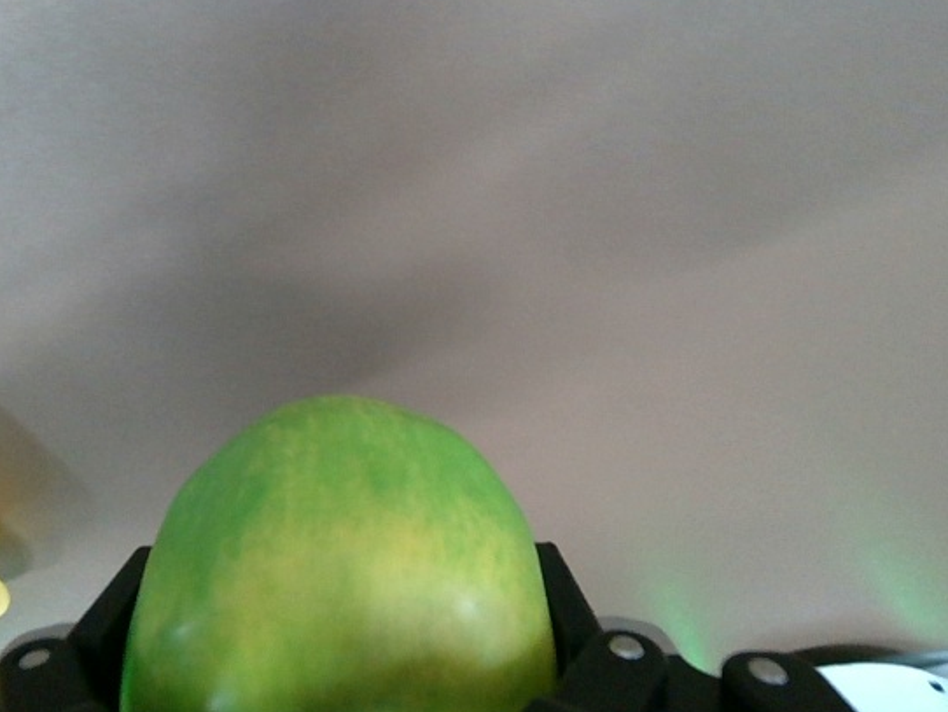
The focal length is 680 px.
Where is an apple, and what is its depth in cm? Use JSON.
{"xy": [343, 579], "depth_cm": 10.2}
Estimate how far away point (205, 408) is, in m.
0.31
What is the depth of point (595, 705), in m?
0.09
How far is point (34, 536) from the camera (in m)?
0.38
